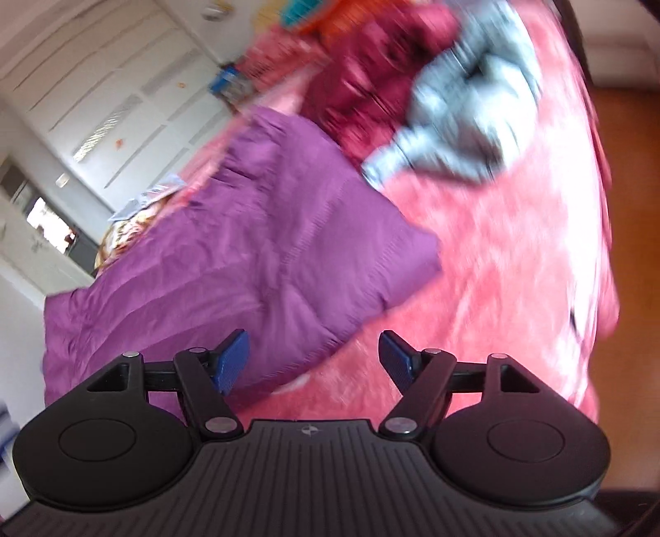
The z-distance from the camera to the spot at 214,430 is 5.6 centimetres.
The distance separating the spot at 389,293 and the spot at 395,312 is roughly 1.5 centimetres.
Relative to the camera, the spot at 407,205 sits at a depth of 27.5 centimetres.
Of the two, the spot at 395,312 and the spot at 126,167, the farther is the spot at 126,167.
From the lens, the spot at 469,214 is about 22.8 centimetres away.
